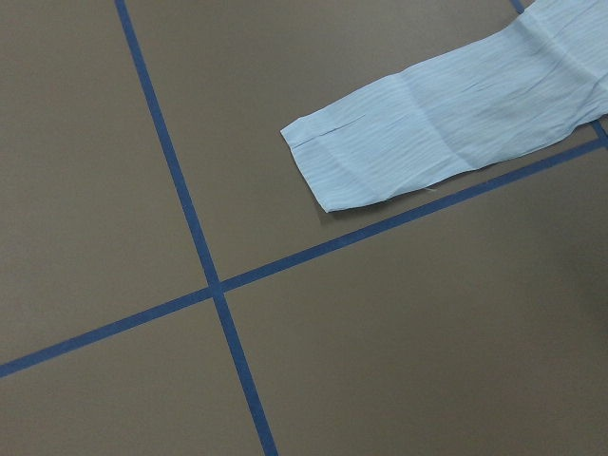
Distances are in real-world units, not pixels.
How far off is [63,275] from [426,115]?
0.366 m

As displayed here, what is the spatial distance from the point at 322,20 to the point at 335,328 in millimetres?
320

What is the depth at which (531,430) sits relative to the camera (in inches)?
13.86

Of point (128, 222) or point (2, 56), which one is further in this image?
point (2, 56)

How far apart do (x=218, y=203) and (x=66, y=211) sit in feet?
0.453

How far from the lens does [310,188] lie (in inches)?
16.19

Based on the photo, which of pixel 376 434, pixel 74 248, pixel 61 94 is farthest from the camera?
pixel 61 94

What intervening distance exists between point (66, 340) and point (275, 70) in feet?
1.037

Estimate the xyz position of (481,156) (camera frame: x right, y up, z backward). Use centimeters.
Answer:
(16.8, 7.1, -42.1)

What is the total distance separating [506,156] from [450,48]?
130 millimetres

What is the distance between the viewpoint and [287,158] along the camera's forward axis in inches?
16.56

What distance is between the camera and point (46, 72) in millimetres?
446

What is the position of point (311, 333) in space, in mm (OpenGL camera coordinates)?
(6, -87, -373)

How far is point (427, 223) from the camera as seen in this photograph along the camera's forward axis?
403 millimetres

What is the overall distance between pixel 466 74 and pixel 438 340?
0.267 metres

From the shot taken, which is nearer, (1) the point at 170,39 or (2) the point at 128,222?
(2) the point at 128,222

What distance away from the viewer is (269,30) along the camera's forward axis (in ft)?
1.520

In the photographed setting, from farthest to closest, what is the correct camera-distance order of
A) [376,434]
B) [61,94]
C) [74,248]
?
[61,94], [74,248], [376,434]

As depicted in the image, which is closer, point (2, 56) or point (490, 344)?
point (490, 344)

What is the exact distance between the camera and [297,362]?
1.201ft

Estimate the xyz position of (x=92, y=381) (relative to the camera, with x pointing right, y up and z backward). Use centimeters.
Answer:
(-17.3, -12.3, -36.0)

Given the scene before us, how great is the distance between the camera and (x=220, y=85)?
0.443 meters

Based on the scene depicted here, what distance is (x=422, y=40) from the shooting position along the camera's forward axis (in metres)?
0.462
